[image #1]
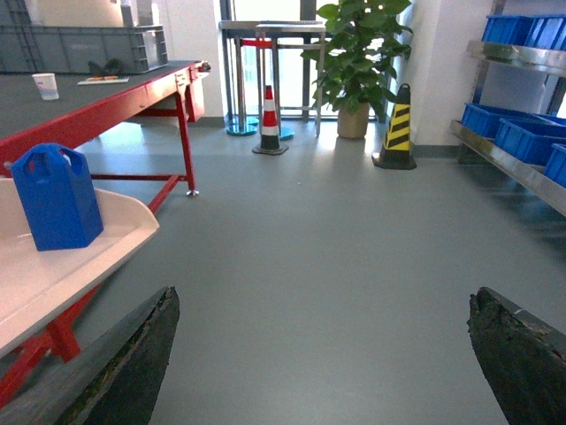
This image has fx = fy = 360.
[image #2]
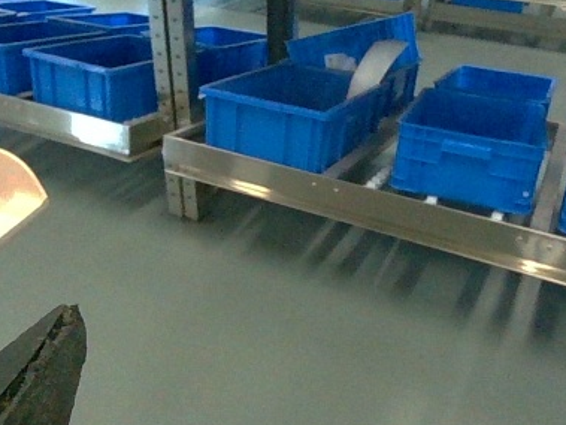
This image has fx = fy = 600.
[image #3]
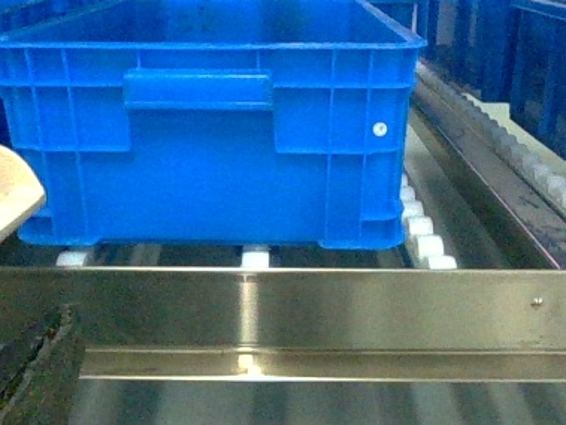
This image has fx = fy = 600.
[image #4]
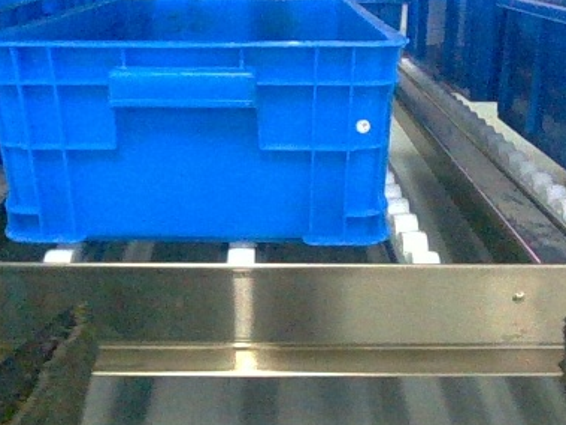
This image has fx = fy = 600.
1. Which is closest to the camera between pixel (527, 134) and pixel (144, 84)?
pixel (144, 84)
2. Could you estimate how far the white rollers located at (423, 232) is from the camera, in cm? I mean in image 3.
50.4
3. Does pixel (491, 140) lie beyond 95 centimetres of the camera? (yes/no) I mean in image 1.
yes
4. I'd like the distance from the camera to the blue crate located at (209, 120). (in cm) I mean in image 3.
43.5
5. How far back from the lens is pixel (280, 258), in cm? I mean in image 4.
50.8
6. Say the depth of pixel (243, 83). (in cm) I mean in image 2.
165.4
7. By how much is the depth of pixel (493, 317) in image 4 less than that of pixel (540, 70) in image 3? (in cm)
32.5
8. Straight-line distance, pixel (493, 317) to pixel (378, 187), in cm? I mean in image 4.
12.9
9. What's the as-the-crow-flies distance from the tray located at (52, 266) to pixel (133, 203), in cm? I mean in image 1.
8.6
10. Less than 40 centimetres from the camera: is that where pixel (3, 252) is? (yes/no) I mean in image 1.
yes
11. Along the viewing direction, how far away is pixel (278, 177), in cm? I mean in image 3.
45.9
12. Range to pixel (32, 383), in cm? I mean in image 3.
8.1
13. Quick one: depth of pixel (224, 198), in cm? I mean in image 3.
46.8
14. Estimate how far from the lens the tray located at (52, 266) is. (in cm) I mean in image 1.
28.1
